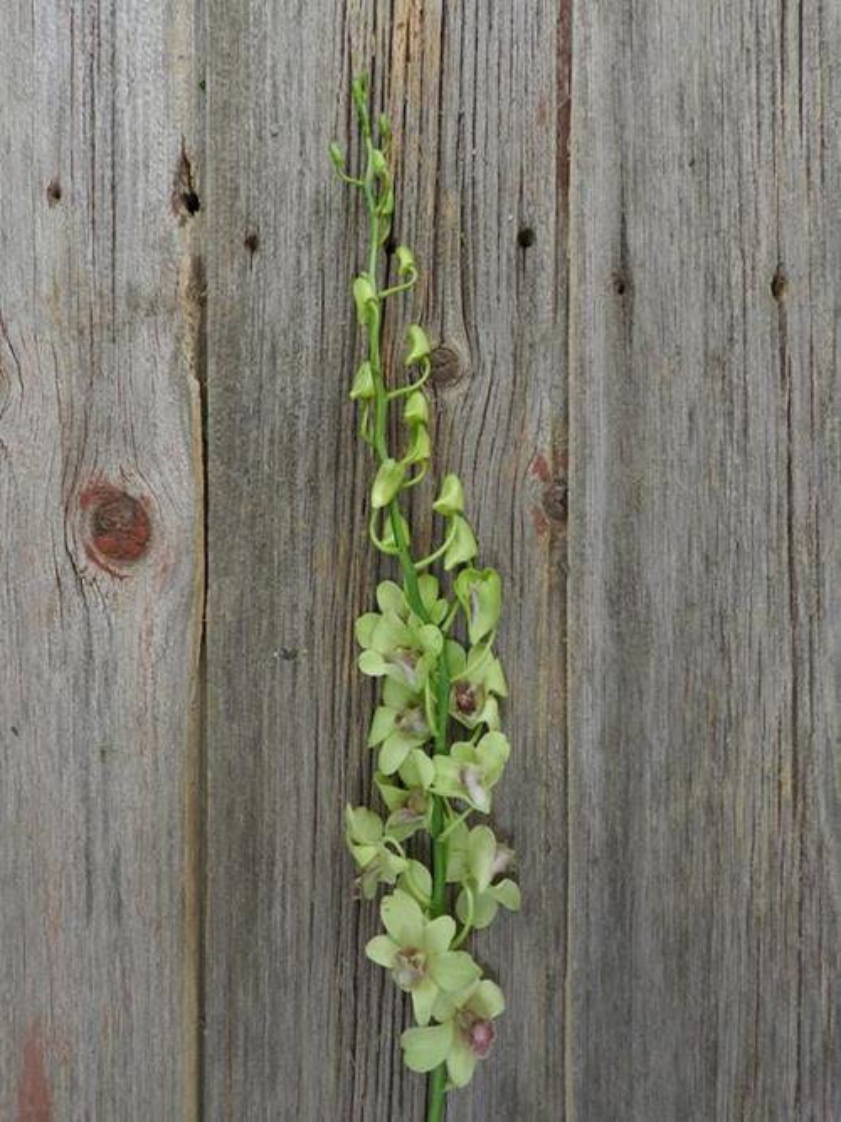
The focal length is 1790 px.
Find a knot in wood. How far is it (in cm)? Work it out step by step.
Position in the image: (120, 527)
Opposite edges: (110, 492), (130, 561)
Span in pixels = √((130 - 110)² + (561 - 492)²) = 72 px
Real span ≈ 3.0 cm
Depth = focal length × real span / span in pixels = 1790 × 3.0 / 72 = 74.6 cm
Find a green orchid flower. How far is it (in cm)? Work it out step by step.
Position in the image: (421, 954)
Opposite edges: (384, 899), (448, 993)
Span in pixels = √((448 - 384)² + (993 - 899)²) = 114 px
Real span ≈ 4.4 cm
Depth = focal length × real span / span in pixels = 1790 × 4.4 / 114 = 69.1 cm
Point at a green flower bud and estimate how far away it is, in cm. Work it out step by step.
Position in the image: (480, 599)
Opposite edges: (478, 569), (481, 638)
Span in pixels = √((481 - 478)² + (638 - 569)²) = 69 px
Real span ≈ 2.8 cm
Depth = focal length × real span / span in pixels = 1790 × 2.8 / 69 = 72.6 cm
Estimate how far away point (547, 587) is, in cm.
74.4
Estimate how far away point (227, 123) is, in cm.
74.6
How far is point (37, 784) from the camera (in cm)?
75.9
